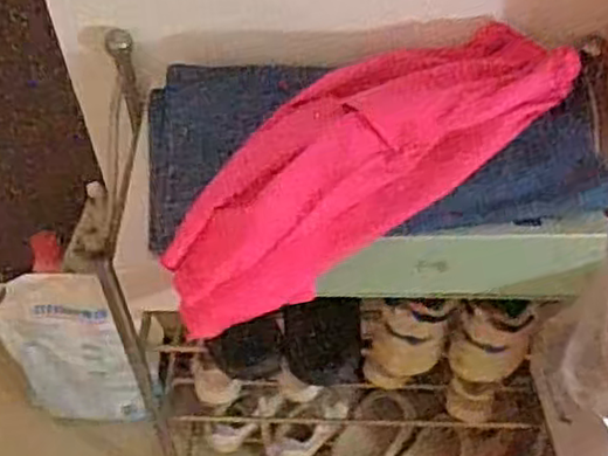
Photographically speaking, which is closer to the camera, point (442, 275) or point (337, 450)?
point (442, 275)

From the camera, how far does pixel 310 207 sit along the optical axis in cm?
80.8

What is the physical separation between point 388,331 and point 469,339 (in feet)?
0.339

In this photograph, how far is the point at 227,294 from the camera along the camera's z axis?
0.810m

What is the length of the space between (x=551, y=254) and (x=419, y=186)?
0.495ft

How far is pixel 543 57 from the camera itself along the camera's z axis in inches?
34.71

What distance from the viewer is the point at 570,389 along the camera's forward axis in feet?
2.802

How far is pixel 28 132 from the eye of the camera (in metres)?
1.346

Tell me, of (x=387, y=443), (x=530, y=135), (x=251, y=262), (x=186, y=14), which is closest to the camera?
(x=251, y=262)

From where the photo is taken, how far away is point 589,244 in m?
0.812

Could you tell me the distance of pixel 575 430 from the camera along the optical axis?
2.913ft

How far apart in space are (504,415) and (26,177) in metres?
0.864

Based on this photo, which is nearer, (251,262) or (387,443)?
(251,262)

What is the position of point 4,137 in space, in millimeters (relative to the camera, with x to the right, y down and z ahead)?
(-482, -145, 1353)

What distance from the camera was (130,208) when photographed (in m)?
1.075

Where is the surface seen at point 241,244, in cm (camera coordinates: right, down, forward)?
(-6.1, 1.7, 80.7)

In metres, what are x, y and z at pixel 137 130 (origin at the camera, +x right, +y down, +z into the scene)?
(-0.207, -0.121, 1.041)

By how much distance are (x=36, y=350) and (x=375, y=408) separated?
56.7 cm

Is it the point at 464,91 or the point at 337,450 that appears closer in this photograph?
the point at 464,91

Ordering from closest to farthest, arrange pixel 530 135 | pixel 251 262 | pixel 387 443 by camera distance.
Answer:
pixel 251 262 → pixel 530 135 → pixel 387 443

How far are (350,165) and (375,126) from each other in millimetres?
51

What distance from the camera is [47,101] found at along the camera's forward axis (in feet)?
4.283

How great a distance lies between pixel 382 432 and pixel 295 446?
0.146m
